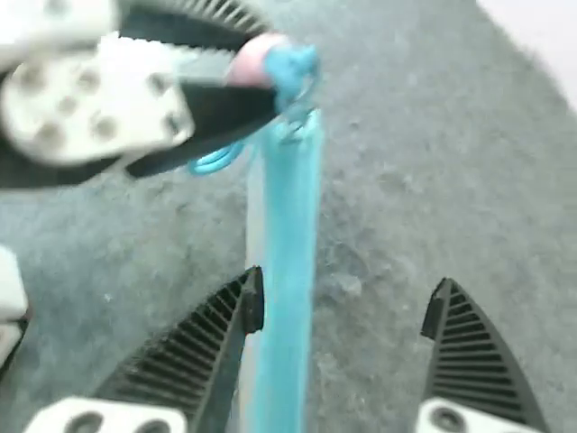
[INFO] point (504, 195) camera distance (mm): 361
[INFO] closer: point (480, 103) or point (171, 53): point (171, 53)
[INFO] distance from camera to point (157, 162) (mm): 109
[INFO] camera distance point (373, 201) minus point (301, 193) (mm): 171
